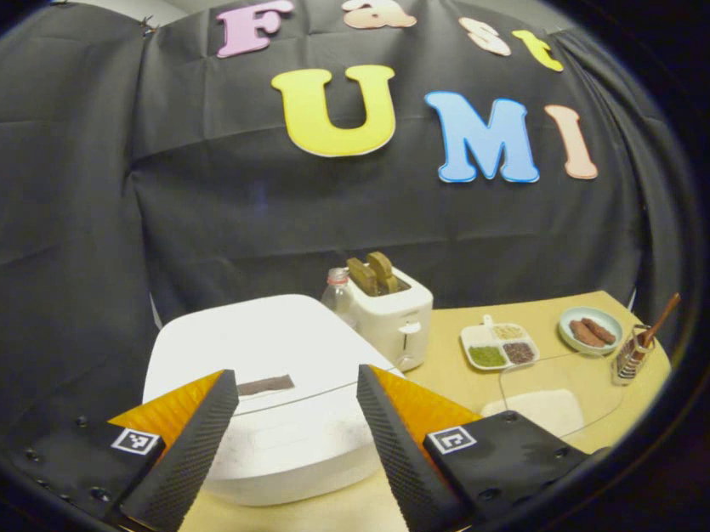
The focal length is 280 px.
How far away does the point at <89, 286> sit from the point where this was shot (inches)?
Its depth is about 17.1 in.
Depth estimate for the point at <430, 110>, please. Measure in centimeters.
Close to 53.3 cm.
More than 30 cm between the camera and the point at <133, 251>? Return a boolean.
true
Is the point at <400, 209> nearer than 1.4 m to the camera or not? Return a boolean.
true
